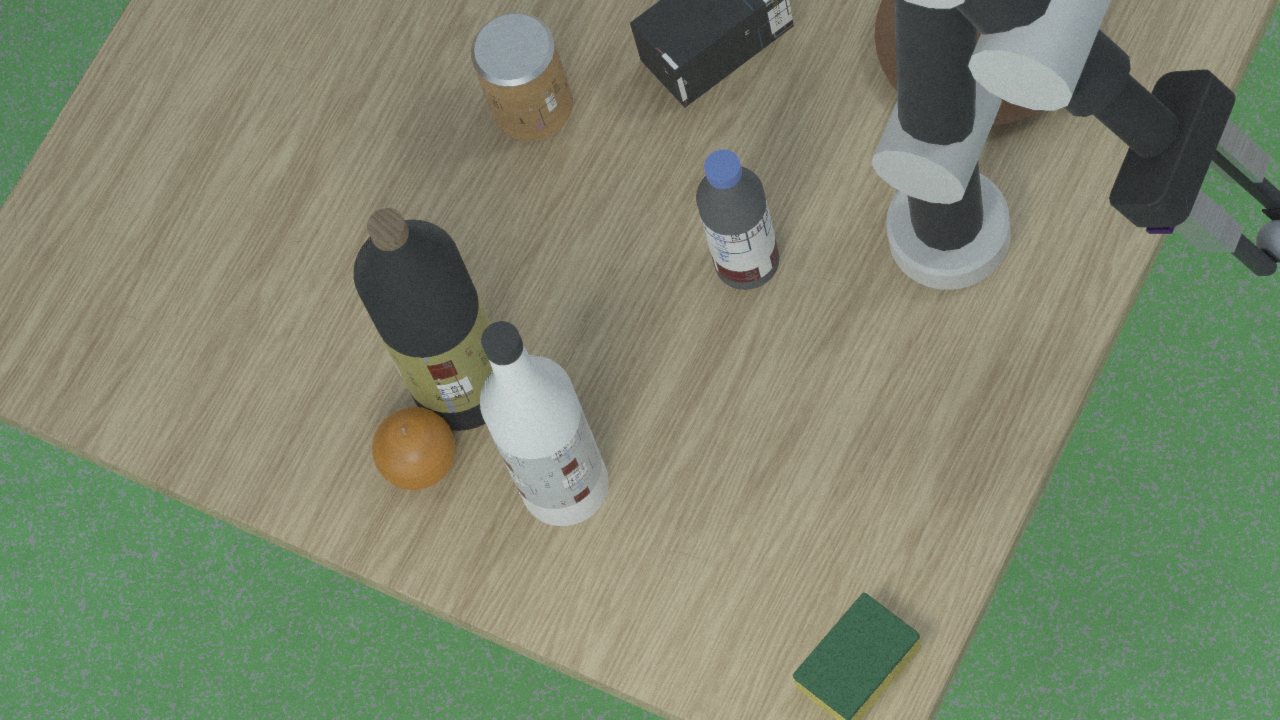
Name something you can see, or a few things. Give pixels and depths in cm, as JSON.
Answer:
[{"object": "can", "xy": [522, 76], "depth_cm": 274.7}, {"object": "sponge", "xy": [857, 660], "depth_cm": 256.9}]

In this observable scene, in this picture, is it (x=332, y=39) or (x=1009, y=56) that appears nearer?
(x=1009, y=56)

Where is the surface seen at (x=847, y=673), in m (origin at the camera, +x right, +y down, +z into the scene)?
(0.168, 0.254, 2.566)

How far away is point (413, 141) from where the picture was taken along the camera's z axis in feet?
9.39

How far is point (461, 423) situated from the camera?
107.27 inches

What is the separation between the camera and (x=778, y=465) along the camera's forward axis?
8.802ft

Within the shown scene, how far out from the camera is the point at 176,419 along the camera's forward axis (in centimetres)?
278.3

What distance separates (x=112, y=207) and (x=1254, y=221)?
1.32m

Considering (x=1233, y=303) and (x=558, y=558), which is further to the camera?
(x=1233, y=303)

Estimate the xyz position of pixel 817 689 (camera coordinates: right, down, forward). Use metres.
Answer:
(0.144, 0.267, 2.564)

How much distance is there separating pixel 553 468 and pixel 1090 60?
562mm

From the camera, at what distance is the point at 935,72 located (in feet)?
7.93

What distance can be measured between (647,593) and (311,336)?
0.39m

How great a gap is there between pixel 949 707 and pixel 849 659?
0.78m

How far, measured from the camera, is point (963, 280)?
270.9 cm

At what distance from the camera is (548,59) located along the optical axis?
9.032ft

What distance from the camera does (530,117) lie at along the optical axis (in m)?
2.80
